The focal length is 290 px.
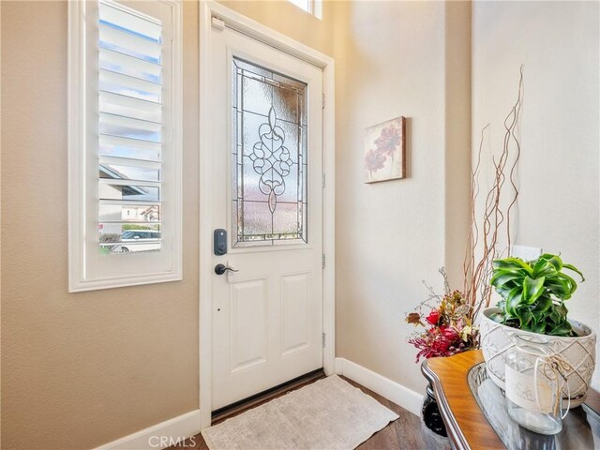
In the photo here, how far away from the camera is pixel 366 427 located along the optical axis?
63.7 inches

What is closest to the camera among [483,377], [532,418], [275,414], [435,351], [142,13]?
[532,418]

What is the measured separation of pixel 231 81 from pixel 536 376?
1.90m

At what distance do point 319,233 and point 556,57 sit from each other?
1558 mm

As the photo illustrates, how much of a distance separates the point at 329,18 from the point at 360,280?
6.49 ft

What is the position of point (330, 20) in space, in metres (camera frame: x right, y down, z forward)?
(0.23, -1.56, 2.20)

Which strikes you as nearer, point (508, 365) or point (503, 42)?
point (508, 365)

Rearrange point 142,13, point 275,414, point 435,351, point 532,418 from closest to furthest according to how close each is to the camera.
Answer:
point 532,418 < point 435,351 < point 142,13 < point 275,414

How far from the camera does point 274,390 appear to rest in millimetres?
1958

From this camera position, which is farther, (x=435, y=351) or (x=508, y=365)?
(x=435, y=351)

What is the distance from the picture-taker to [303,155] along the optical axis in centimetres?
209

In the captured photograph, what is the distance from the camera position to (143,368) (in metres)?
1.45

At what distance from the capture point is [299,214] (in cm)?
208

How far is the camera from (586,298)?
113 cm

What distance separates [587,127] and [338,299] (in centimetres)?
166

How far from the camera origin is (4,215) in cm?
115

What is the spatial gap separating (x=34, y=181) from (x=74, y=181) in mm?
134

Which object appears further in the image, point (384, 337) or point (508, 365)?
point (384, 337)

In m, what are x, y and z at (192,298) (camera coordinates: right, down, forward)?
(-0.59, 0.41, 1.60)

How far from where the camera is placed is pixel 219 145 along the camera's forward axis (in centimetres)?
172

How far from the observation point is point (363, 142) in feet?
6.62

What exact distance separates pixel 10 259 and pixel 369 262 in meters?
1.84

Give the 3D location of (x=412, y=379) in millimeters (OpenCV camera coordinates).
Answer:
(669, 921, 1726)
